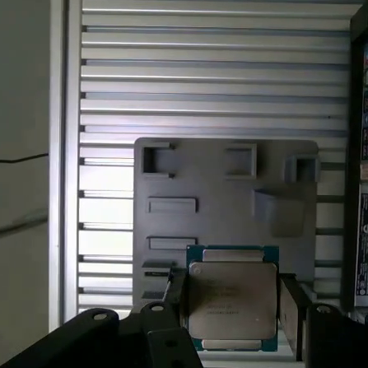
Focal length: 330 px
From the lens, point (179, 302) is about 125 millimetres away.
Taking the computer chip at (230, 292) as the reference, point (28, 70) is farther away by 1115 millimetres.
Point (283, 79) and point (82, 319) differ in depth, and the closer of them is point (82, 319).
